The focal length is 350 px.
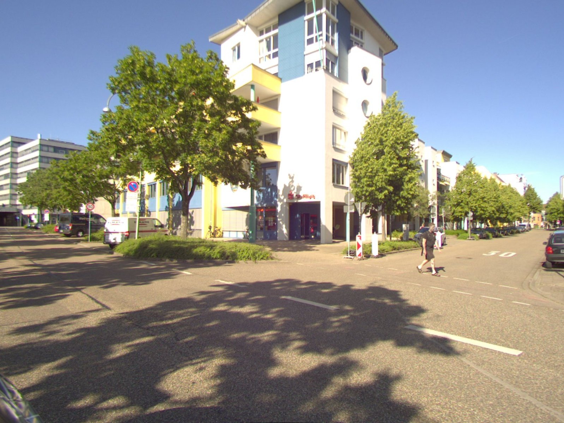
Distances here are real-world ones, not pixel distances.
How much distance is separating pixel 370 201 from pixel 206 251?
1183 cm

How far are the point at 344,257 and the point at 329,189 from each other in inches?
379

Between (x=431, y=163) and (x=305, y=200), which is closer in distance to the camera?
(x=305, y=200)

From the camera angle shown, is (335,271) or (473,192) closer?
(335,271)

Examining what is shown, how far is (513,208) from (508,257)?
46202 millimetres

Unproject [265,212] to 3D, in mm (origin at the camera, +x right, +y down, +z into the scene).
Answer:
(-1374, 64, 29442)

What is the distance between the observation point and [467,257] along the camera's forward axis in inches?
726

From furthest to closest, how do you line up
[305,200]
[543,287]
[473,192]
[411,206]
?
[473,192] > [305,200] > [411,206] > [543,287]

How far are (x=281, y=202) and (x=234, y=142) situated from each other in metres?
10.5

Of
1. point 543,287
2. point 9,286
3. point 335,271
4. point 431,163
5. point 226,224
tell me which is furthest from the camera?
point 431,163

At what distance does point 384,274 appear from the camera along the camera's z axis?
11.9 m

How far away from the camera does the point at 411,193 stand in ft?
69.2

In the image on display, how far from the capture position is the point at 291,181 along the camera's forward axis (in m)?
27.7

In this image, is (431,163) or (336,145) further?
(431,163)

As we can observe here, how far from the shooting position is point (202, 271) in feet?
39.6

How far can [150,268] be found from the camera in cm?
1261

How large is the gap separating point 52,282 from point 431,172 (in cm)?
5185

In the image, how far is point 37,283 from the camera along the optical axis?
9.06m

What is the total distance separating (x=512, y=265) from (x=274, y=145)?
18.2 meters

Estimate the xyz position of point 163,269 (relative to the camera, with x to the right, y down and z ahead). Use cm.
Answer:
(-417, 197, 1237)

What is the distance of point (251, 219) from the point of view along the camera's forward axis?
2638 cm

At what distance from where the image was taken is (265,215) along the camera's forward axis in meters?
29.5

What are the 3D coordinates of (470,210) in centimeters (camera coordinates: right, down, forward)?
(2262, -12, 4214)
